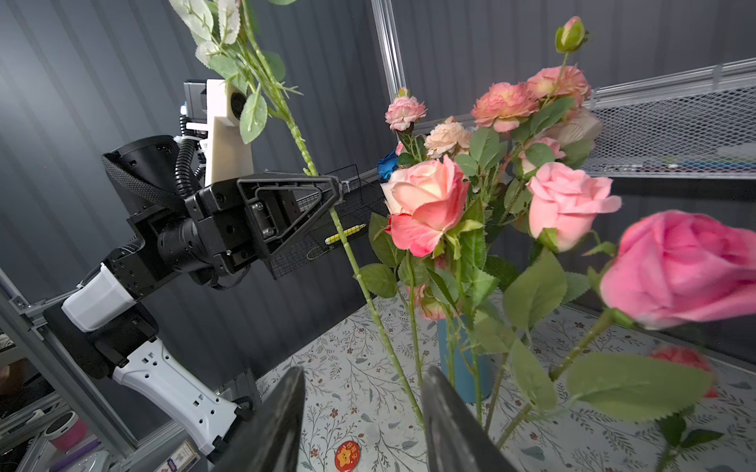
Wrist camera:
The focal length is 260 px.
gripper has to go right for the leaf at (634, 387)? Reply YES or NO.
YES

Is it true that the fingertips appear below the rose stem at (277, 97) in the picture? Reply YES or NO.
YES

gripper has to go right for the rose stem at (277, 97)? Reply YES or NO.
NO

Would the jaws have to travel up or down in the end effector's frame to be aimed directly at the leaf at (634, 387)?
down

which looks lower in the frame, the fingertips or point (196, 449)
point (196, 449)

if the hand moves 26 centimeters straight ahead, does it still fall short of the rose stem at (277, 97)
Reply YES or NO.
NO

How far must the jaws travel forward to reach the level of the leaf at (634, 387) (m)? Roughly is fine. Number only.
0.04

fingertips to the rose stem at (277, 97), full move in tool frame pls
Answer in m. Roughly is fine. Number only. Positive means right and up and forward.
(-0.06, 0.08, 0.16)

